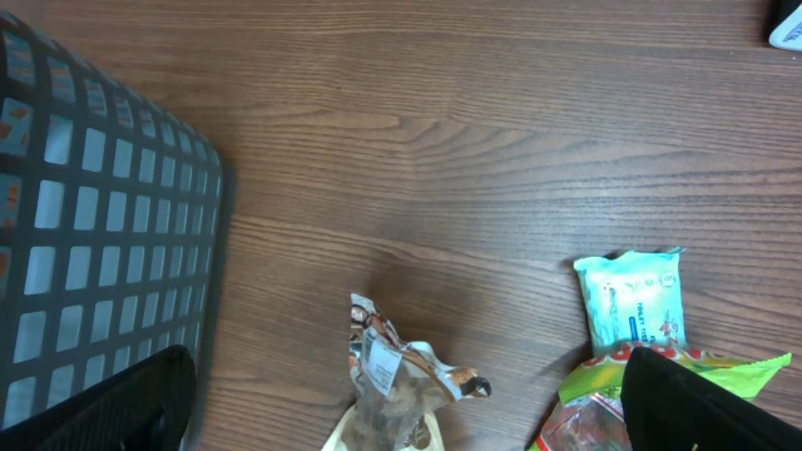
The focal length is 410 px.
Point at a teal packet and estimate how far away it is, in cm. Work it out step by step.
Position in the image: (630, 282)
Edges: (627, 252), (636, 339)
Apparent span = sqrt((636 - 627)**2 + (339 - 252)**2) = 87 px
True span ~ 7.1 cm
Distance from the camera = focal length * true span / apparent span = 410 * 7.1 / 87 = 33.5 cm
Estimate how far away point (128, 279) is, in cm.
27.9
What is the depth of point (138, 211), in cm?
28.0
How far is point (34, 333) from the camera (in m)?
0.218
